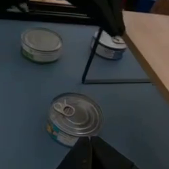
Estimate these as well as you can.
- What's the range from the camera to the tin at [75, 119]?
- 32.5cm.
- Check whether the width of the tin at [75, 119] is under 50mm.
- No.
